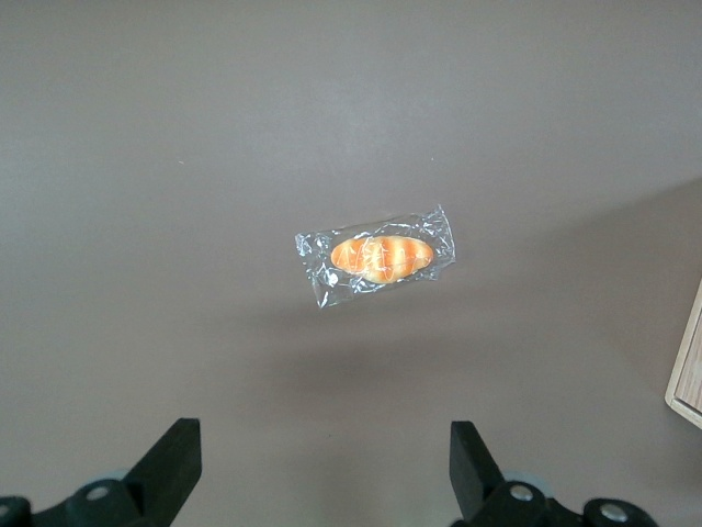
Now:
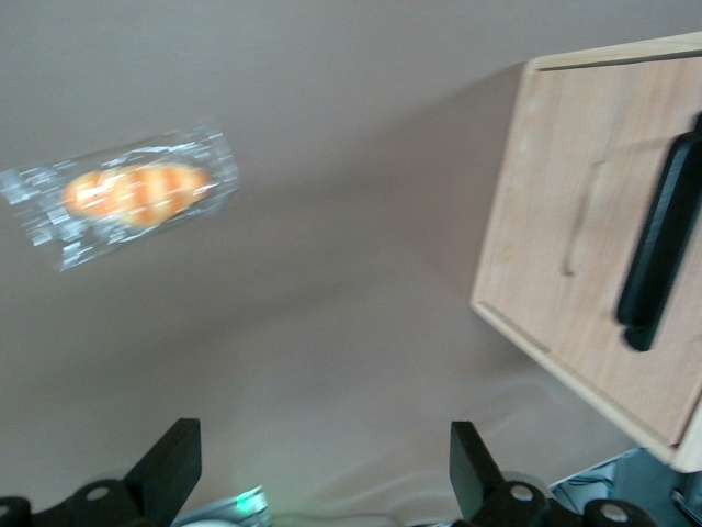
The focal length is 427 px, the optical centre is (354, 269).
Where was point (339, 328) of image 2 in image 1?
[523, 397]
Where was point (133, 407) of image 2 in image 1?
[339, 431]
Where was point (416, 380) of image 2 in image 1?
[597, 469]
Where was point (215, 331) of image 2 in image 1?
[416, 377]
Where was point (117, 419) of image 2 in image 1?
[326, 438]
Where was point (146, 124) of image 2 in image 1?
[397, 207]
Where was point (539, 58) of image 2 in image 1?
out of view
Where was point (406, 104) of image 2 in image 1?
[607, 202]
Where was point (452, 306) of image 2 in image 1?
[642, 398]
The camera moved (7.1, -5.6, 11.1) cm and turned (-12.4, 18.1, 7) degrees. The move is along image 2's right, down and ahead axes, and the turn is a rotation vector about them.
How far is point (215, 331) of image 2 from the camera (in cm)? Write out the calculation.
In image 1: (416, 377)
Lens distortion: small
Without the rotation = (416, 377) rotated by (12.4, -18.1, -7) degrees = (287, 282)
Parallax in x = 287 - 215 = 72 px
Pixels from centre = 287 - 354 = -67 px
Depth = (focal length * move right - pixels from centre * move ahead) / parallax = (427 * 7.1 - (-67) * 11.1) / 72 = (3031.7 - (-743.7)) / 72 = 3775.4 / 72 = 52.4 cm
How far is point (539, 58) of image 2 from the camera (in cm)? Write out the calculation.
In image 1: out of view, so can't triangulate
Depth by eye ~ 50.5 cm
